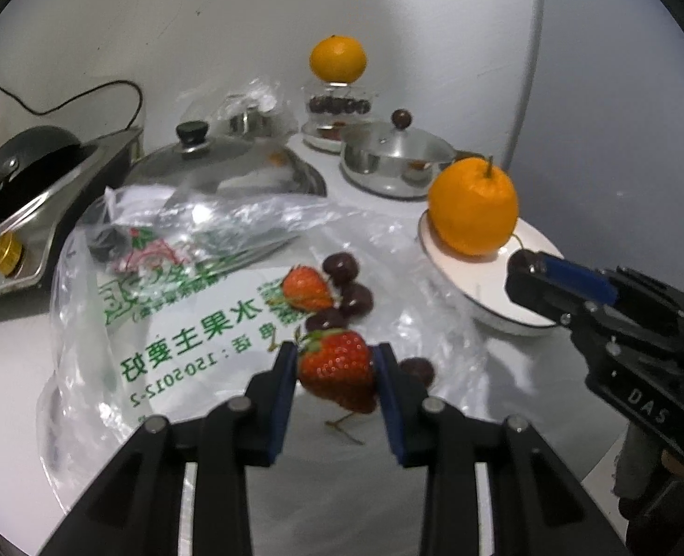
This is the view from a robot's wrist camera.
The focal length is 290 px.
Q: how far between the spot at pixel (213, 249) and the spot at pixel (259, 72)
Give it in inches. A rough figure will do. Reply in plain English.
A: distance from the spot at pixel (213, 249) to the spot at pixel (259, 72) is roughly 18 in
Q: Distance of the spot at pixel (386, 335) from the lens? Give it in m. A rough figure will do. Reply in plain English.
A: Looking through the camera, the spot at pixel (386, 335) is about 0.20 m away.
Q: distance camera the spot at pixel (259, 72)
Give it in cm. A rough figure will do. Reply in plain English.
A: The spot at pixel (259, 72) is at a depth of 45 cm.
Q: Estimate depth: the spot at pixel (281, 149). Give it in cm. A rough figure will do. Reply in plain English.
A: The z-distance from the camera to the spot at pixel (281, 149) is 33 cm.
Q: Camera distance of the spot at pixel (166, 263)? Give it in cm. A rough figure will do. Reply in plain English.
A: Seen from the camera, the spot at pixel (166, 263) lies at a depth of 21 cm.
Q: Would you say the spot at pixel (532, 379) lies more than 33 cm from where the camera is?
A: No
